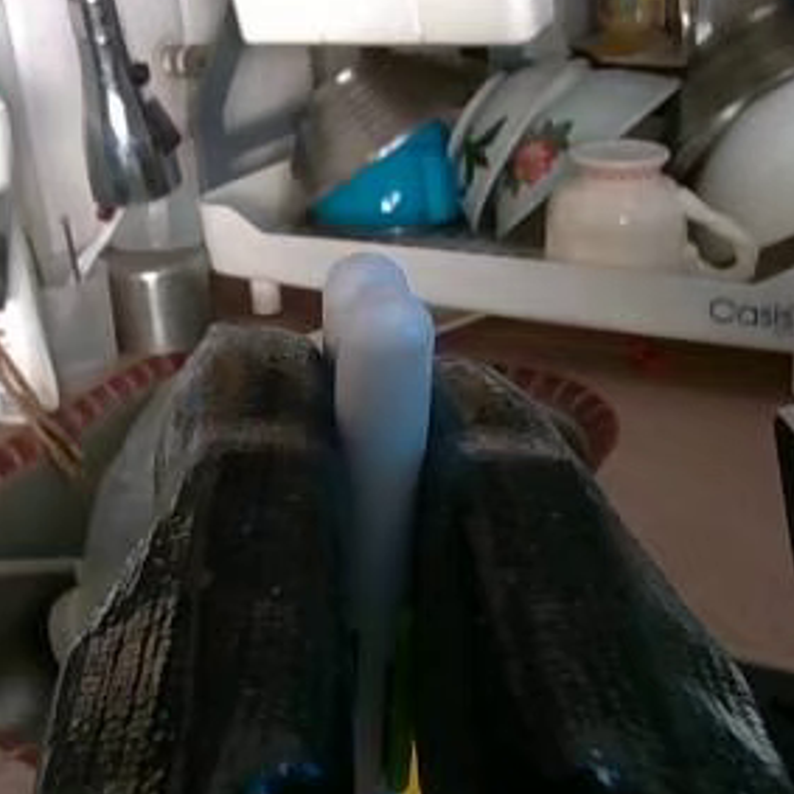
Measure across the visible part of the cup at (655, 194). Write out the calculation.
Physical size ≈ 7.4 cm
Endpoints: (649, 268), (660, 148)
Apparent size = √((660 - 649)² + (268 - 148)²) = 121 px
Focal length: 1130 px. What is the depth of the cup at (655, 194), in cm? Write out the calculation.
Depth = focal length · physical size / apparent size = 1130 · 7.4 / 121 = 69.1 cm
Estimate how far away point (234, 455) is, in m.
0.07
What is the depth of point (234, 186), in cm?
88.0
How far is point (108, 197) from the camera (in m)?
0.61
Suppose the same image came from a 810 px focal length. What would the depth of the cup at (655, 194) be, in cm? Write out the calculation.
Depth = focal length · physical size / apparent size = 810 · 7.4 / 121 = 49.5 cm
